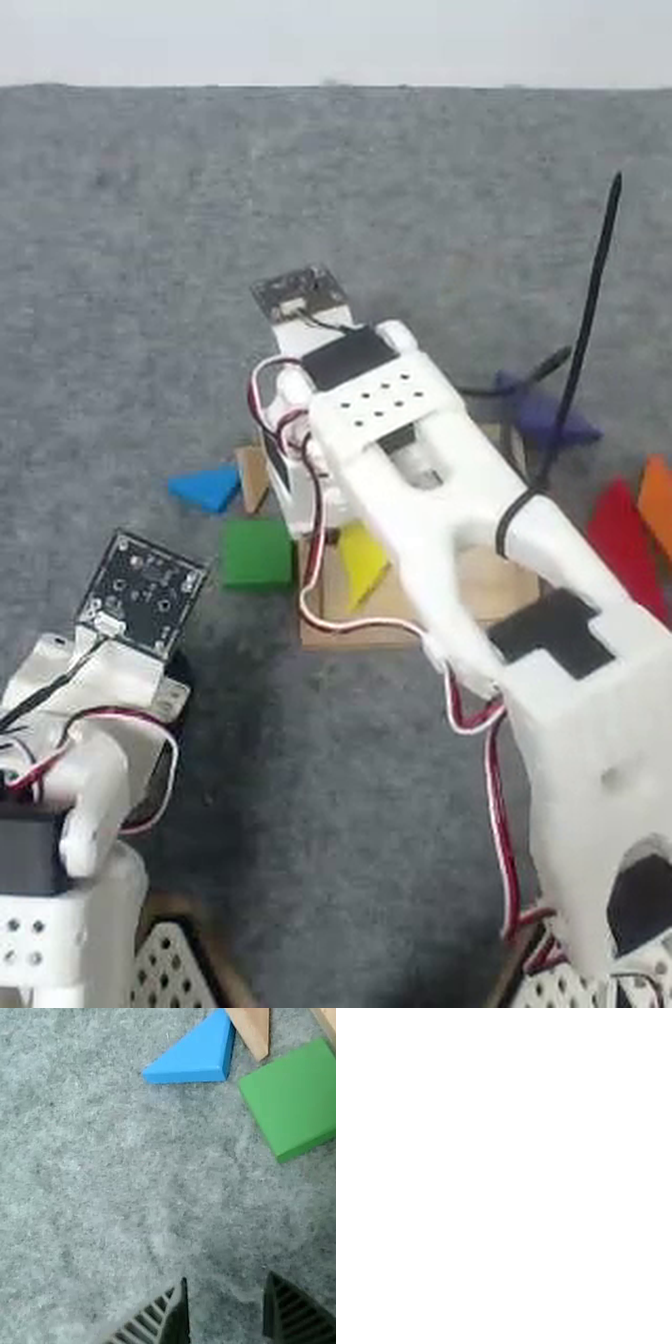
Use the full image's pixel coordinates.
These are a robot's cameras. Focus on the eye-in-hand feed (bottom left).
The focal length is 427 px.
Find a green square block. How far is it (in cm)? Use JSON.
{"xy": [304, 1097], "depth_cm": 14.4}
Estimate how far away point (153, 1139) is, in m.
0.164
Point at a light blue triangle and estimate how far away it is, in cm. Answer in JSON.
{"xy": [194, 1053], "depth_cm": 16.3}
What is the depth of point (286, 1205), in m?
0.146
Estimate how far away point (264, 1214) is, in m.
0.148
